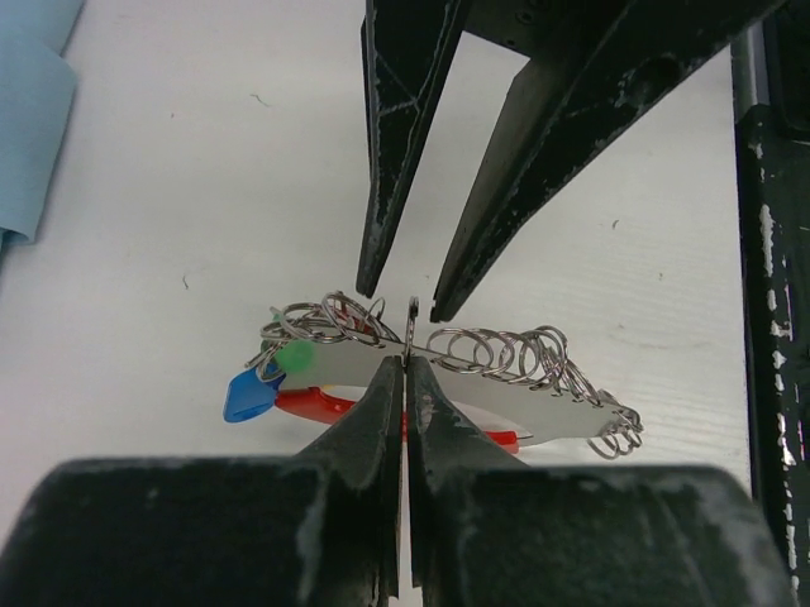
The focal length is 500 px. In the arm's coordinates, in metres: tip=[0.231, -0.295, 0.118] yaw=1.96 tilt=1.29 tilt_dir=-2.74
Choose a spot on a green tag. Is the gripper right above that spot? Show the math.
Green tag: at (298, 358)
Spot straight below the gripper: (421, 424)
Offset right in the picture ≈ -0.035 m
Offset up in the picture ≈ 0.006 m
Picture right, in the arm's axes = (cos(yaw), sin(yaw)) = (cos(1.96), sin(1.96)) = (-0.379, 0.925)
Picture up, in the arm's axes = (-sin(yaw), cos(yaw)) = (-0.925, -0.379)
Move = offset right × picture right + offset up × picture up = -0.035 × (-0.379, 0.925) + 0.006 × (-0.925, -0.379) = (0.008, -0.035) m
Target = tip + move = (0.231, -0.295) + (0.008, -0.035) = (0.239, -0.330) m
Distance to move = √(0.008² + (-0.035)²) = 0.036 m
Lined up (within 0.02 m)? 0.036 ≥ 0.02, so no
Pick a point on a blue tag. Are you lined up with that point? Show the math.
Blue tag: at (249, 396)
Spot straight below the gripper: (421, 424)
Offset right in the picture ≈ -0.056 m
Offset up in the picture ≈ -0.003 m
Picture right, in the arm's axes = (cos(yaw), sin(yaw)) = (cos(1.96), sin(1.96)) = (-0.379, 0.925)
Picture up, in the arm's axes = (-sin(yaw), cos(yaw)) = (-0.925, -0.379)
Move = offset right × picture right + offset up × picture up = -0.056 × (-0.379, 0.925) + (-0.003) × (-0.925, -0.379) = (0.024, -0.051) m
Target = tip + move = (0.231, -0.295) + (0.024, -0.051) = (0.255, -0.346) m
Distance to move = √(0.024² + (-0.051)²) = 0.056 m
Lined up (within 0.02 m)? 0.056 ≥ 0.02, so no
